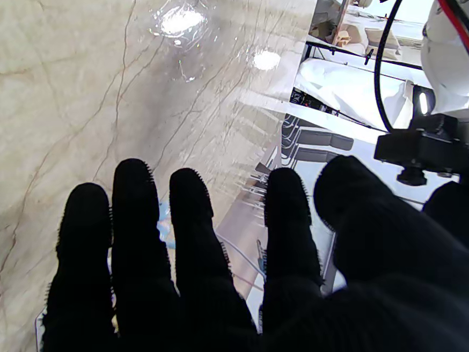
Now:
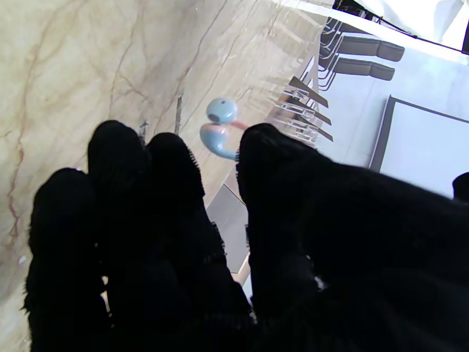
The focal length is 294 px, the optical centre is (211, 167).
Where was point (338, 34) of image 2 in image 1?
[296, 127]
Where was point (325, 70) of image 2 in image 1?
[287, 158]
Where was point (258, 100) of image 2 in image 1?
[227, 184]
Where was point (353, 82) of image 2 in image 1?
[313, 168]
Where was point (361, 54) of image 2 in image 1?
[317, 144]
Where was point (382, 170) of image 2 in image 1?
hidden
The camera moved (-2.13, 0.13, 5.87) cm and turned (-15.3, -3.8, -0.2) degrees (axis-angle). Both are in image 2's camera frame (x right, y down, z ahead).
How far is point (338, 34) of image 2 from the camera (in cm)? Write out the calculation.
In image 1: (296, 127)
Lens distortion: small
Corrected for the turn = (296, 127) rotated by (15.3, 3.8, 0.2) degrees = (326, 40)
Shift in x = 326 − 338 = -12 px
Pixels from centre = 326 − 211 = 115 px
Depth = (focal length × move right − pixels from centre × move ahead) / shift = (294 × (-2.13) − 115 × 5.87) / (-12) = (-626.22 − 675.05) / (-12) = -1301.27 / (-12) = 108.4 cm
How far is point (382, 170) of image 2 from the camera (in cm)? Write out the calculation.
In image 1: hidden, so can't triangulate
Depth ≈ 76.7 cm
